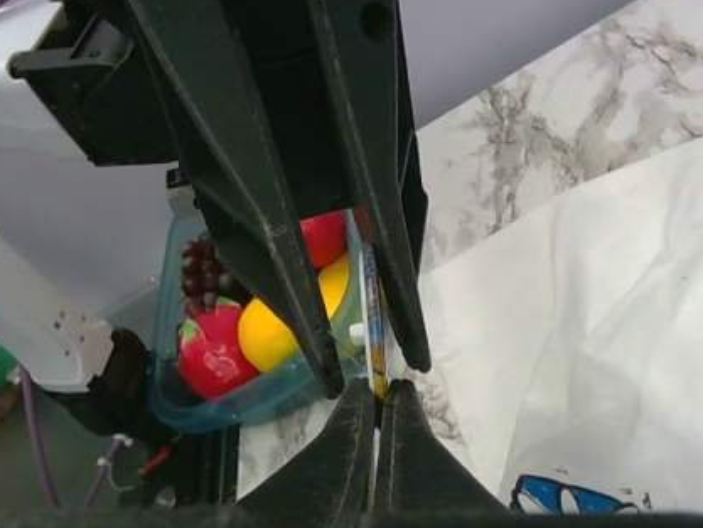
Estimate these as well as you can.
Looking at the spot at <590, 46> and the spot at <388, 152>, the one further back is the spot at <590, 46>.
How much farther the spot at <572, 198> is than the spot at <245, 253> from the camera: 37 cm.
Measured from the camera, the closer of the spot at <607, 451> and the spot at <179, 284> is the spot at <607, 451>.
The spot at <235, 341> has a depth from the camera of 60 cm.
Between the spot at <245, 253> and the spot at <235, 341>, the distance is 42 cm.
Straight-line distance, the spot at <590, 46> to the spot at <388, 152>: 60 cm.
